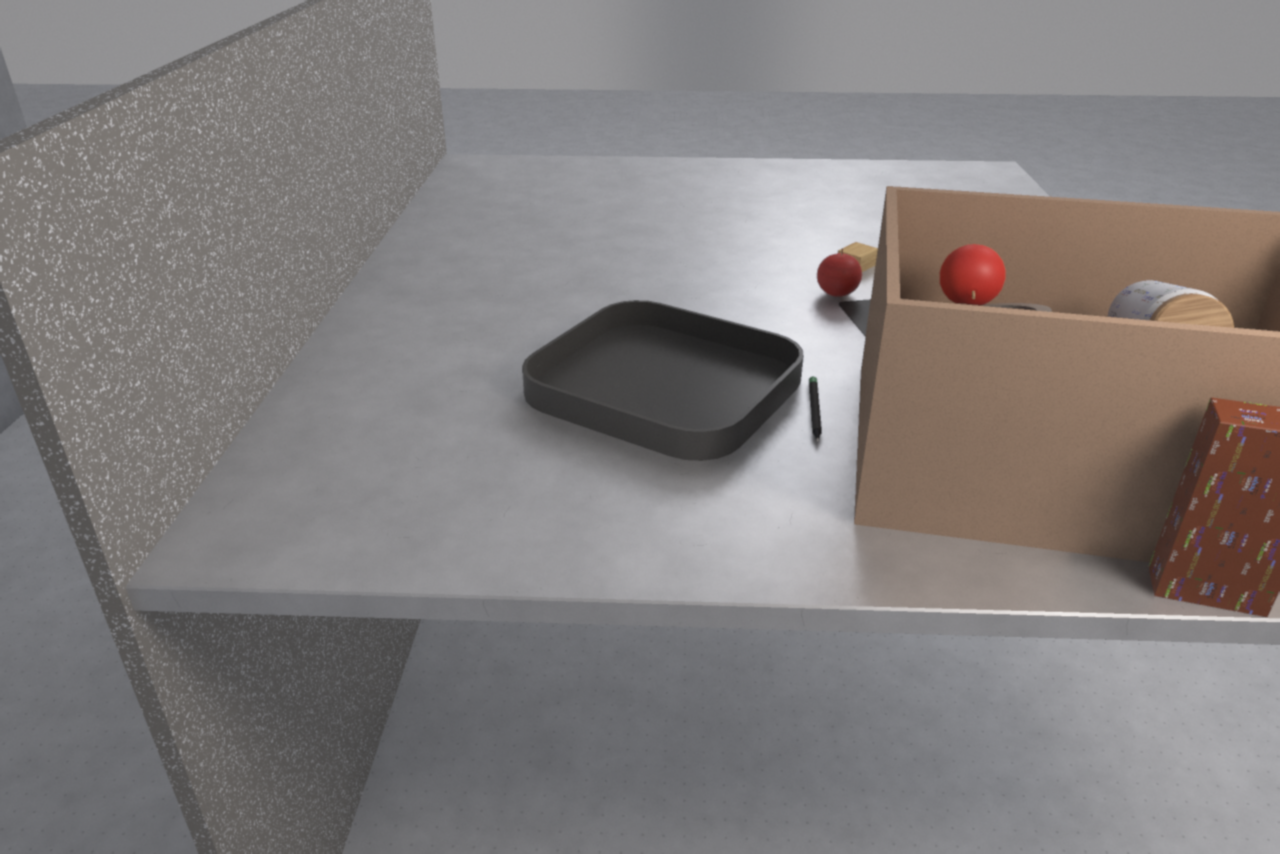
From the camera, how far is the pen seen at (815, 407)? around 40.6in
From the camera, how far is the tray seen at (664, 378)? around 43.3in
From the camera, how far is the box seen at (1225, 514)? around 29.0in
